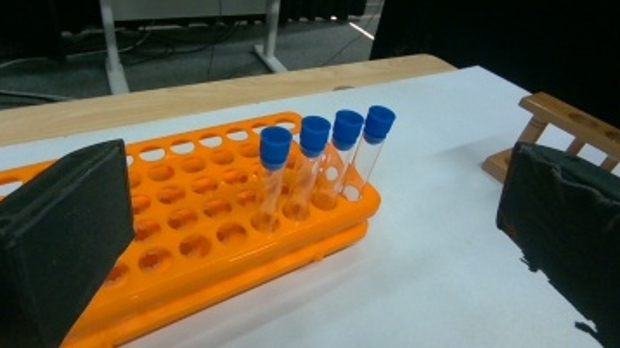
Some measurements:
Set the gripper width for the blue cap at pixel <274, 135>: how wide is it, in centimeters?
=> 1.4 cm.
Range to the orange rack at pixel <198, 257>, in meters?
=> 0.213 m.
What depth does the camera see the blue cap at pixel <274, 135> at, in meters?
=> 0.194 m.
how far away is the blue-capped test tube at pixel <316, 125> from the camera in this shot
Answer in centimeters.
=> 20.3 cm.
